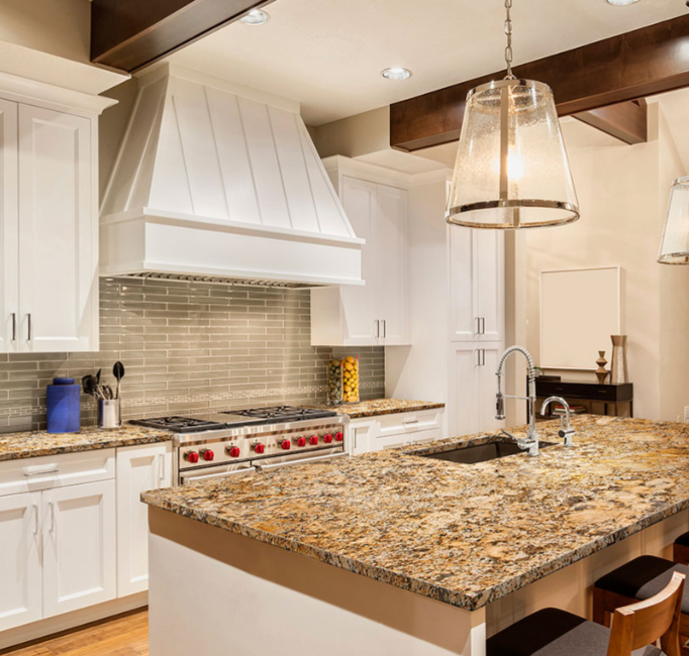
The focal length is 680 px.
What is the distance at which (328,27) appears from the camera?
3409 millimetres

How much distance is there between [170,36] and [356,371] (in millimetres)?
2724

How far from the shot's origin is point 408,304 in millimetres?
5247

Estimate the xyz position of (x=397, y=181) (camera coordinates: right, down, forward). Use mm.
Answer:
(406, -1123, 5185)

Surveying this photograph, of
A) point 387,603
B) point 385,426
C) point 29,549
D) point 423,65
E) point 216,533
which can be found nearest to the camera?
point 387,603

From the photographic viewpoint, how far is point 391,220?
5.15 m

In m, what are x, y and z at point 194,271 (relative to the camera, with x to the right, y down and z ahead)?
(-0.80, -0.30, 3.67)

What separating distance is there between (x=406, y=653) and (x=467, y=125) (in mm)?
1469

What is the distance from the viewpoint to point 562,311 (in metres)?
7.16

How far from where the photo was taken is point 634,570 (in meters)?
2.24

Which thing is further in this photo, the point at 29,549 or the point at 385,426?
the point at 385,426

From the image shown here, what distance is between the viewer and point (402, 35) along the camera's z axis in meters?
3.48

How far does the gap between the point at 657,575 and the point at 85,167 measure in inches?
125

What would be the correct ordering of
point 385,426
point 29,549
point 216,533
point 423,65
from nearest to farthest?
point 216,533
point 29,549
point 423,65
point 385,426

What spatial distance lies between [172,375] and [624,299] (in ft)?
15.3

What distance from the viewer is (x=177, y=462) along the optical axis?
3.58 meters

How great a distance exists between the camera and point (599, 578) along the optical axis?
7.44ft

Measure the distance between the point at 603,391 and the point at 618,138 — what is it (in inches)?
93.8

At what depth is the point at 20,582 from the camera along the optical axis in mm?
3122

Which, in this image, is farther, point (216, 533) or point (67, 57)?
point (67, 57)

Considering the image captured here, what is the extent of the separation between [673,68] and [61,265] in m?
3.22

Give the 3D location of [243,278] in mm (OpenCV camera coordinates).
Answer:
(-579, -289, 3950)

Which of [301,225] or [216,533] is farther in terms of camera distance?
[301,225]
